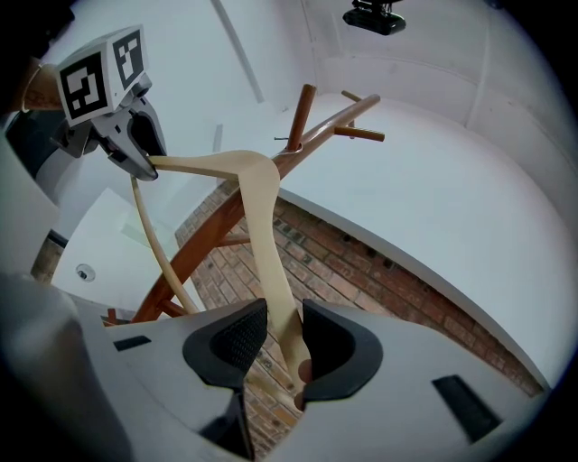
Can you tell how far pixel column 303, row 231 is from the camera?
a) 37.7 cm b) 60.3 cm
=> b
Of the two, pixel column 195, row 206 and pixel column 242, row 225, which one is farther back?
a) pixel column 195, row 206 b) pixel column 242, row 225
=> a
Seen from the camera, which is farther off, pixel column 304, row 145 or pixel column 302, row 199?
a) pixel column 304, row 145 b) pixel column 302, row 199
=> b
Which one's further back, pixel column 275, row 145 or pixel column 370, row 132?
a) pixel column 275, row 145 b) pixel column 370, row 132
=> a
